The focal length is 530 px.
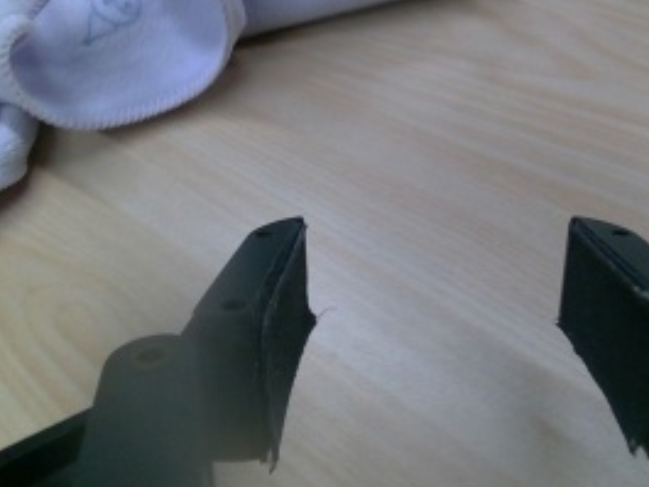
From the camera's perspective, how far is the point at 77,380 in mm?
175

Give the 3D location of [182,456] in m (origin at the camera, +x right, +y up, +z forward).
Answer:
(-0.014, -0.021, 0.055)

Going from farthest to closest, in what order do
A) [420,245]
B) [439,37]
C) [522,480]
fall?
1. [439,37]
2. [420,245]
3. [522,480]

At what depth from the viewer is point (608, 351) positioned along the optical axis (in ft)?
0.264

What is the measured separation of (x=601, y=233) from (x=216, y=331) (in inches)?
2.52

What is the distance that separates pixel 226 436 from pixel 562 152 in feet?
0.491

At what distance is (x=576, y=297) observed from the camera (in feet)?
0.296

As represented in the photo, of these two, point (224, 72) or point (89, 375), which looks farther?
point (224, 72)

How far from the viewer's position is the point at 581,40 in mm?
198

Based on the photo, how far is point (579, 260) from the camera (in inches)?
3.49

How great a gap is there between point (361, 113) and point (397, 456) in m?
0.125

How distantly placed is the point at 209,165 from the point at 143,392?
0.508 feet

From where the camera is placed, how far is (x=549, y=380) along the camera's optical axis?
13.7cm

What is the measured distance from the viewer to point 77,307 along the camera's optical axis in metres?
0.190

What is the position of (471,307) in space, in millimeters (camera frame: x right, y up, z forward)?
(44, -19, 154)

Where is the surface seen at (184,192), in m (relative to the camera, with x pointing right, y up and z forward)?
(-0.051, 0.019, 0.206)

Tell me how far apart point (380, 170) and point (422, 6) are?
0.094 m

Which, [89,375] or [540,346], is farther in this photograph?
[89,375]

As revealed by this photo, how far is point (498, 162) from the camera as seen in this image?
0.179m

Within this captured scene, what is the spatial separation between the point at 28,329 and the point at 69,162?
0.247 ft

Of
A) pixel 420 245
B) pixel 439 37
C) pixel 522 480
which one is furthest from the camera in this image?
pixel 439 37

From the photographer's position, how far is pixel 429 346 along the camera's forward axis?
151mm

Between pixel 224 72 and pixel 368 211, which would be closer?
pixel 368 211
